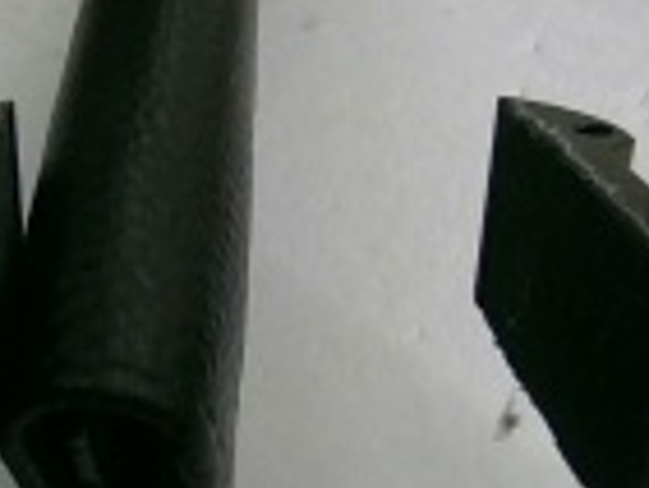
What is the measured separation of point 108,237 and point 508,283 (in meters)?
0.05

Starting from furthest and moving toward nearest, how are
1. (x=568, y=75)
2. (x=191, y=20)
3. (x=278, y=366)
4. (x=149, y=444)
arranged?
(x=568, y=75) → (x=278, y=366) → (x=191, y=20) → (x=149, y=444)

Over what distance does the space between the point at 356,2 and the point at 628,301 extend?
0.19 meters

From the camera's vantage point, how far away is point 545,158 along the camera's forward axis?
10.5 centimetres

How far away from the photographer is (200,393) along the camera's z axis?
88mm

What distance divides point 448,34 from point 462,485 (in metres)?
0.12

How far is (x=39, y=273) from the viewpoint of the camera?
0.09 meters

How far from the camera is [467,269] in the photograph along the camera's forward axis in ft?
0.69

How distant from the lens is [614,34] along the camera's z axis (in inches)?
10.32

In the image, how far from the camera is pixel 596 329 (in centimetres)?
9.6

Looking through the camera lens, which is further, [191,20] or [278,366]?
[278,366]

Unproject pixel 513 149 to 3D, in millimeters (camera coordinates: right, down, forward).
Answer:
(21, -11, 116)

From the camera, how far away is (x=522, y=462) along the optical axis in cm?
18.2

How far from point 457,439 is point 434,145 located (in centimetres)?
7.5

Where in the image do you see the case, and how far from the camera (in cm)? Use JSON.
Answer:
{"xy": [154, 145], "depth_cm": 10.2}

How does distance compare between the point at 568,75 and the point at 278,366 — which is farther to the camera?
the point at 568,75

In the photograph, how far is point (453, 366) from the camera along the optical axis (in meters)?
0.19

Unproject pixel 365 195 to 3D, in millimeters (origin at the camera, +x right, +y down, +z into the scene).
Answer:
(8, -11, 220)
